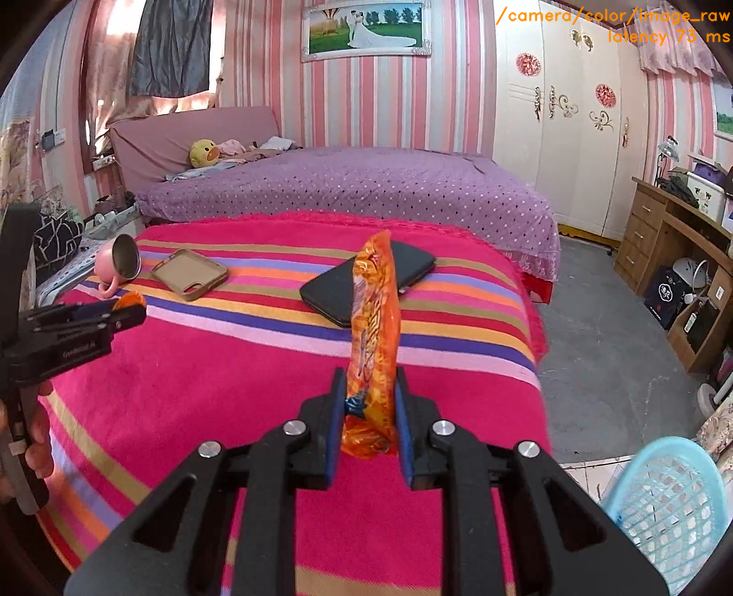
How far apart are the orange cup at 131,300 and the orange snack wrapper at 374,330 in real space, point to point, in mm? 209
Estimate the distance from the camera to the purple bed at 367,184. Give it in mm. 960
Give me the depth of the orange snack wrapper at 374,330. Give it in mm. 129
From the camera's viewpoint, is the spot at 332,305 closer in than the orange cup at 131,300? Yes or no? no
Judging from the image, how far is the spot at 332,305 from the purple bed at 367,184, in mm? 814
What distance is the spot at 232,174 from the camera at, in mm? 1268
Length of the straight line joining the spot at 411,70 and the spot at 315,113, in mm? 1101
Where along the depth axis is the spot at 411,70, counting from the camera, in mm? 2043
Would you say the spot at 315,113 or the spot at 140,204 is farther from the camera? spot at 315,113
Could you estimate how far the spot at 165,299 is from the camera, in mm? 298
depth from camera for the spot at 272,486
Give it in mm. 52
